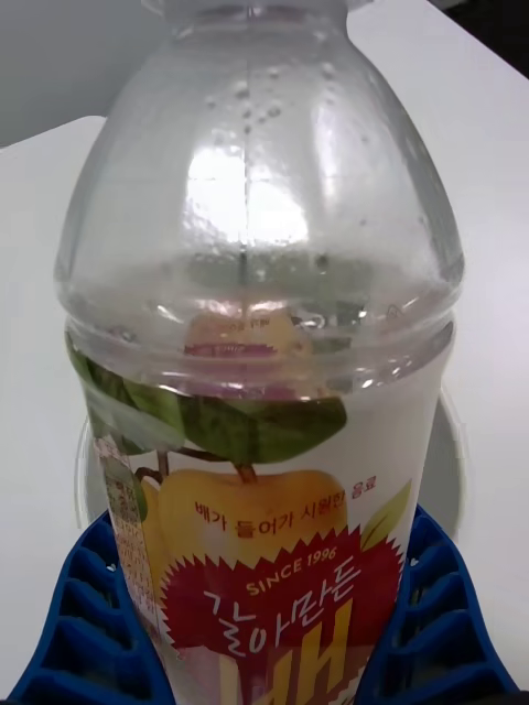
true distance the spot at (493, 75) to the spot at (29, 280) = 76.0 cm
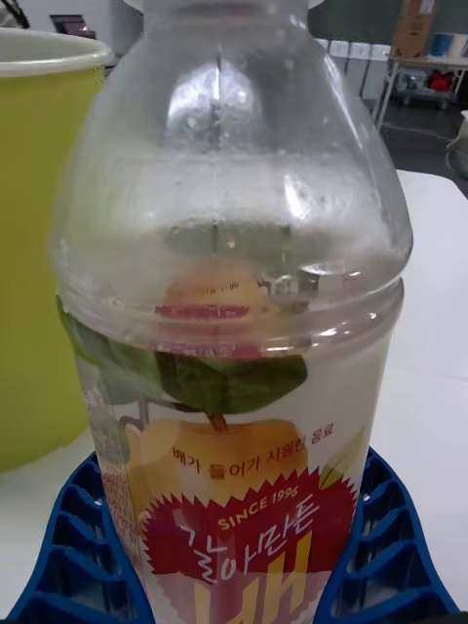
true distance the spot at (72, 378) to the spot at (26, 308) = 7.0 cm
